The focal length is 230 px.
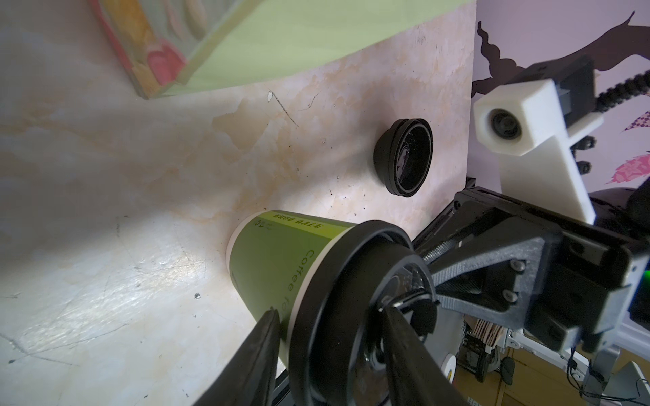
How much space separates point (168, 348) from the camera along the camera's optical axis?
149mm

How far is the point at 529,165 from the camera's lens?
13.9cm

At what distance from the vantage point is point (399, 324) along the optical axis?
0.081 meters

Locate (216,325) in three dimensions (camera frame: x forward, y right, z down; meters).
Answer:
(0.170, -0.084, 0.092)

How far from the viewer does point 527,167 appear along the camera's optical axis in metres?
0.141

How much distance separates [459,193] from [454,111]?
0.344 m

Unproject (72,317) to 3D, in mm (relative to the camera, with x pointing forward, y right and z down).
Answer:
(116, -131, 59)

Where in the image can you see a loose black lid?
(405, 158)

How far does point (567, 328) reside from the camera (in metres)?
0.128

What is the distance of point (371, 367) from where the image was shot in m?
0.090

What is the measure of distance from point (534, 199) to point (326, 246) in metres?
0.148

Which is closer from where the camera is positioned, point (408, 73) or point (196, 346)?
point (196, 346)

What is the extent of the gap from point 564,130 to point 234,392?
0.174 meters

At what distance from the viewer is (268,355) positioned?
77 millimetres

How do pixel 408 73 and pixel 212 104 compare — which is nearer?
pixel 212 104

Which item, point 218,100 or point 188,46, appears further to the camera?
point 218,100

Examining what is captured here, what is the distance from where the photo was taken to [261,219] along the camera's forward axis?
15.9 cm

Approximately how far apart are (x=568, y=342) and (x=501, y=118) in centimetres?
12.5
